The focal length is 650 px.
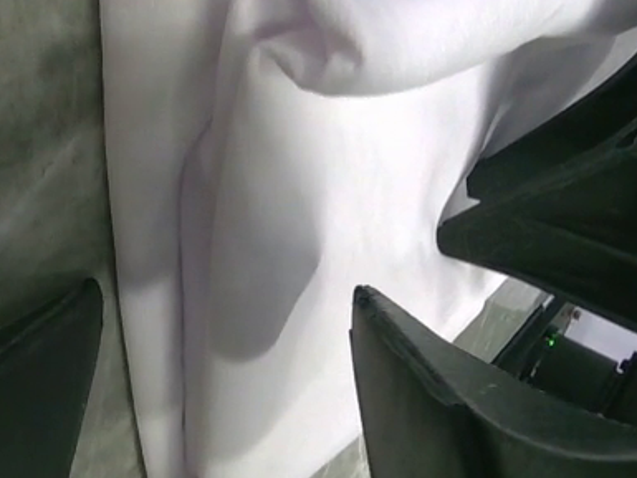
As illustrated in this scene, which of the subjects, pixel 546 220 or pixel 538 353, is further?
pixel 538 353

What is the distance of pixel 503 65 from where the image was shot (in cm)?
23.8

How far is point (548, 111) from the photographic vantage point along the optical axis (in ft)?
0.951

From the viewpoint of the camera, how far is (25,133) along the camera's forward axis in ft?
0.385

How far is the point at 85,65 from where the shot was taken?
122 mm

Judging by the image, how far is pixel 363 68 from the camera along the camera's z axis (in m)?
0.108

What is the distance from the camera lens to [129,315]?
0.155 meters

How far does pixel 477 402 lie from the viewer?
0.278 feet

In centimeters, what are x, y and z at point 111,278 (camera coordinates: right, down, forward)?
(-5.0, 1.0, 15.2)

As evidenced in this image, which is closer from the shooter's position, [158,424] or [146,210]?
[146,210]

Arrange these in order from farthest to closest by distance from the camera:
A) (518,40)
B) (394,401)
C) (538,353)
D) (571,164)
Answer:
(538,353) > (571,164) > (518,40) > (394,401)

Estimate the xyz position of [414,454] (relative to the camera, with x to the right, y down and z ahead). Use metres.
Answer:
(0.014, 0.031, 0.096)

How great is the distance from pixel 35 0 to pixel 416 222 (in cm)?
14.9

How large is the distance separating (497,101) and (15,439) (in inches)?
8.22

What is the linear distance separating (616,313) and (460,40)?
132 millimetres

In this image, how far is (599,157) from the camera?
0.209 metres

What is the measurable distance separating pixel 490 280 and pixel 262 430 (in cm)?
15.8

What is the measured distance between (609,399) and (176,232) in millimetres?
484

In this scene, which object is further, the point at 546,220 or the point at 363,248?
the point at 546,220

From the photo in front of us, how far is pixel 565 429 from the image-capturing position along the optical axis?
0.245 ft

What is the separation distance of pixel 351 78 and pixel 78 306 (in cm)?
7.2

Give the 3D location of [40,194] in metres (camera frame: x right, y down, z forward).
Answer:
(-0.056, -0.009, 0.126)

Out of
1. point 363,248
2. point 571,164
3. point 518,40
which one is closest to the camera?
point 518,40
